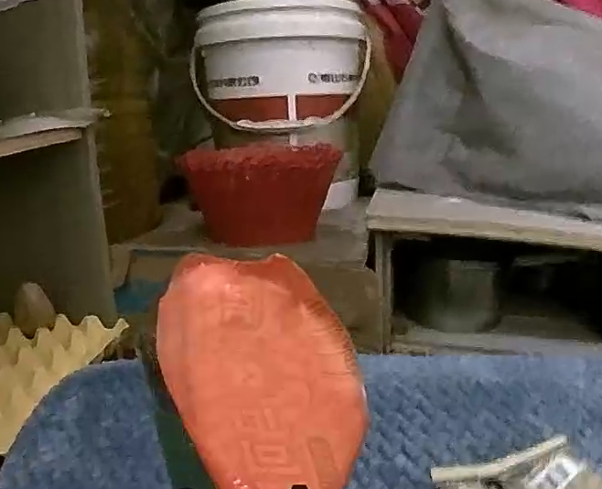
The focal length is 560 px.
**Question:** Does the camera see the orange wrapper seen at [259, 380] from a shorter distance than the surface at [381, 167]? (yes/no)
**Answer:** yes

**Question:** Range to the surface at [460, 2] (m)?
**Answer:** 0.806

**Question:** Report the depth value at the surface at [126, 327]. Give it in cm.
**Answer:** 70.4

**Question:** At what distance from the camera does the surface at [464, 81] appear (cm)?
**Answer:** 83.3

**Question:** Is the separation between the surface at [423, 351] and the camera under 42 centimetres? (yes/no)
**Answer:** no

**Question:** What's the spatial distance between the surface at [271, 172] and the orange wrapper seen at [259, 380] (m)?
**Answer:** 0.586

